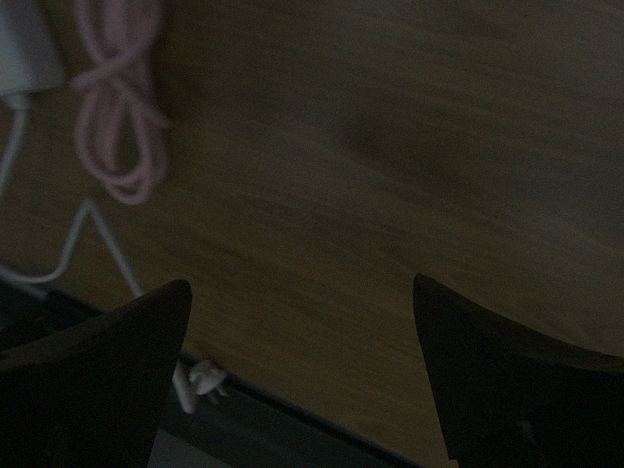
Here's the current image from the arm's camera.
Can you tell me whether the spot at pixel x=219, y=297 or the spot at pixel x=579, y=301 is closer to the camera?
spot at pixel x=579, y=301

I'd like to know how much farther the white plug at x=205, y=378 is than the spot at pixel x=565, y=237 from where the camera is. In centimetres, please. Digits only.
13.8

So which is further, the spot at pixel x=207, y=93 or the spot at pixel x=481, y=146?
spot at pixel x=207, y=93

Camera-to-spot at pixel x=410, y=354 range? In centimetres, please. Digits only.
27.5

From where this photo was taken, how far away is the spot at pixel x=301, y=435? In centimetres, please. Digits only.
35.6

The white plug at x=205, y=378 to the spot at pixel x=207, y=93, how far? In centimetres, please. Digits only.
24.3

